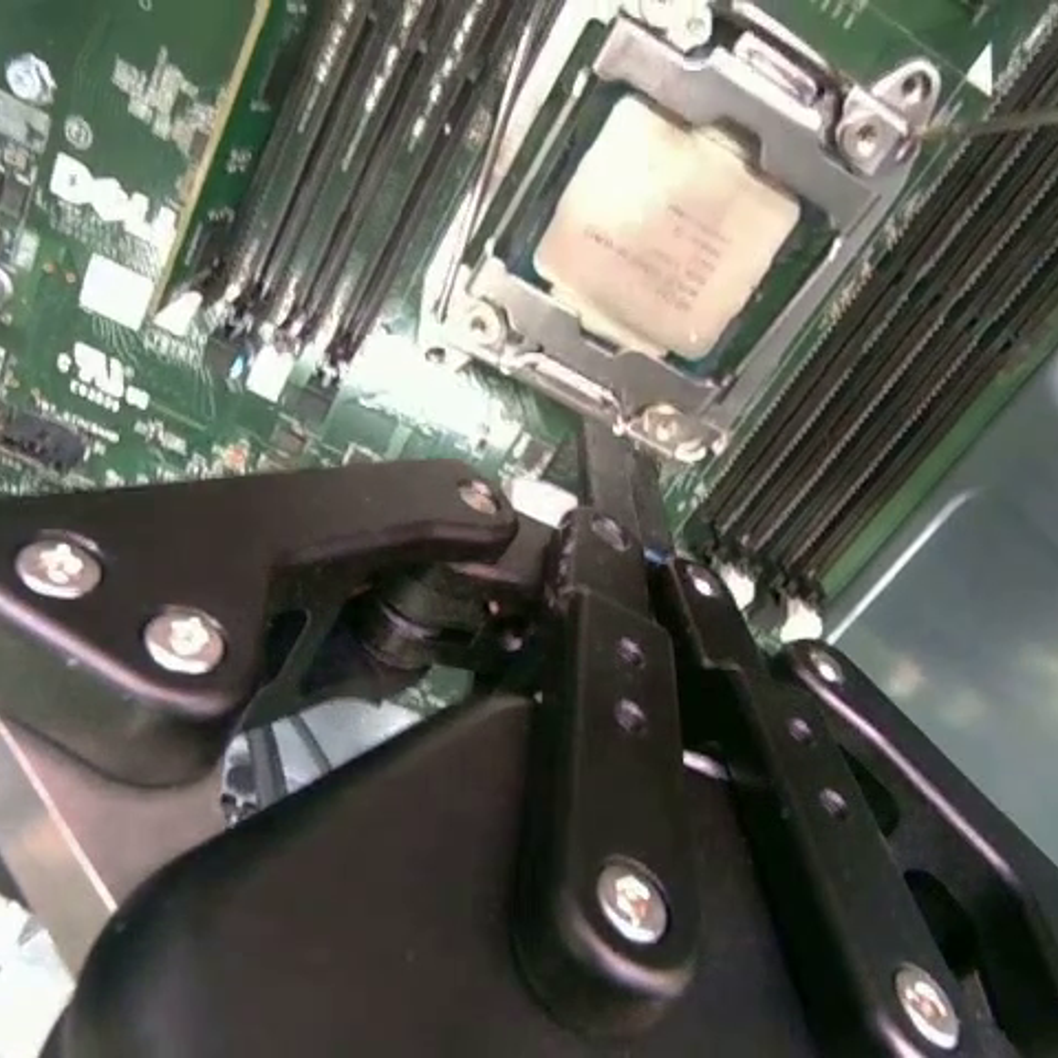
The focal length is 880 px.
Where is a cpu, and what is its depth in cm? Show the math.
Location: (671, 221)
Endpoints: (604, 332), (718, 144)
Apparent size = √((718 - 604)² + (332 - 144)²) = 220 px
True size ≈ 4.3 cm
Distance from the camera = focal length × true size / apparent size = 880 × 4.3 / 220 = 17.2 cm
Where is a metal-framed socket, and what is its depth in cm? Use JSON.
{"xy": [499, 309], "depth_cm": 18.6}
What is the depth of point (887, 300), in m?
0.19
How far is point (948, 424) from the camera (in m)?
0.20
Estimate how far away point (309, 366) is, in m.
0.18
